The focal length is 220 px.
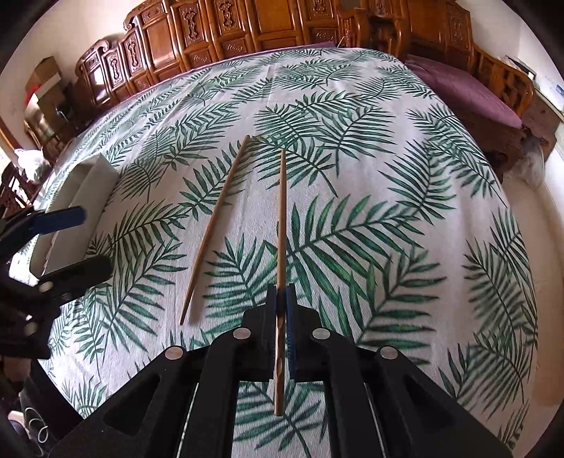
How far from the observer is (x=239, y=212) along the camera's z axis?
185mm

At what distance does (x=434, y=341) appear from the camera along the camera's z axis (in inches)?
4.30

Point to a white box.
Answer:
[88,193]

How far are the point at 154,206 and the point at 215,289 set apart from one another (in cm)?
13.0

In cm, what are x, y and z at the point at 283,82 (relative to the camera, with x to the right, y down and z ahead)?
(0.5, -27.2, 30.9)

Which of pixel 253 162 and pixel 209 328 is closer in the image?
pixel 209 328

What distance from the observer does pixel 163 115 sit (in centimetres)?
34.4

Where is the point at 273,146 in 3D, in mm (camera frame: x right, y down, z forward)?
(-8, -99, 221)

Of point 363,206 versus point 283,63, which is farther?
point 283,63

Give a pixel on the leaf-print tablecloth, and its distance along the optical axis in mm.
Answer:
[387, 211], 162 mm

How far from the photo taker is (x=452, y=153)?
0.18 metres

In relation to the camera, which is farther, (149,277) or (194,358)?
(149,277)

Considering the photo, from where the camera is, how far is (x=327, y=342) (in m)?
0.07

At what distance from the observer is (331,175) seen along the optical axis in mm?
189

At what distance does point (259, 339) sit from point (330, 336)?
28 millimetres

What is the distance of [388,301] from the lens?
0.13 metres

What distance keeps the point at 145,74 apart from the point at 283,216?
1586mm

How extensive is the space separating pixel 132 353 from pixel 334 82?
450 millimetres

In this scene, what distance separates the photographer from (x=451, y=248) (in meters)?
0.14
